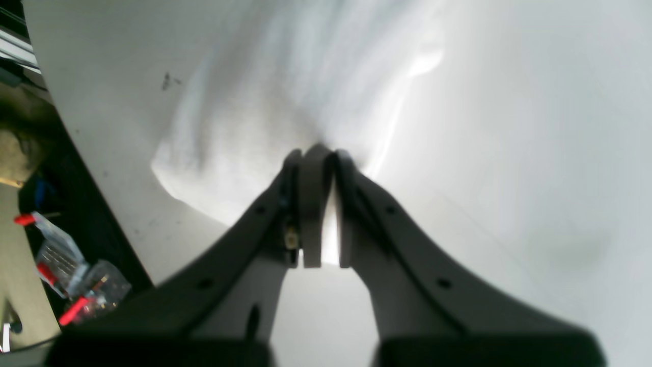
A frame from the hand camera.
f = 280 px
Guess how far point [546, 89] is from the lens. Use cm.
15 cm.
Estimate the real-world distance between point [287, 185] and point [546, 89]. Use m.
0.16 m.
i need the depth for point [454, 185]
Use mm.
161 mm.
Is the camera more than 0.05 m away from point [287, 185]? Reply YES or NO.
YES.
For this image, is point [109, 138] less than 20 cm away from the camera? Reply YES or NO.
NO.
